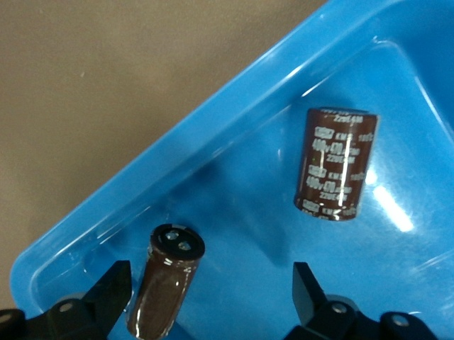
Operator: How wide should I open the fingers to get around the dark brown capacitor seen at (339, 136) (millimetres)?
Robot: I'd put it at 26 mm.
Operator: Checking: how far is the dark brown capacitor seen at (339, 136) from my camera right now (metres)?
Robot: That's 0.108 m.
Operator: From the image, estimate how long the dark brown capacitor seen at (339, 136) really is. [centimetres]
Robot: close to 4.7 cm
